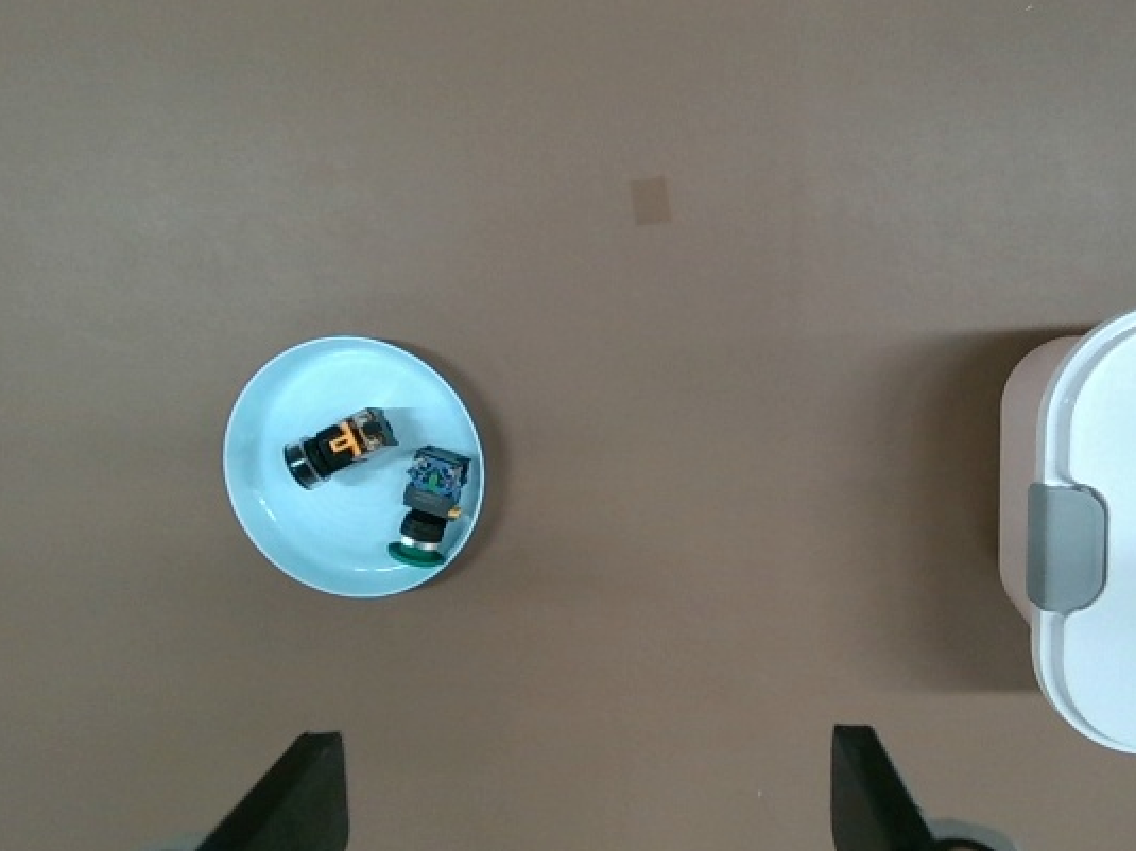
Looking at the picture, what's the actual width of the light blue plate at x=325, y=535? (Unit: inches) about 7.2 in
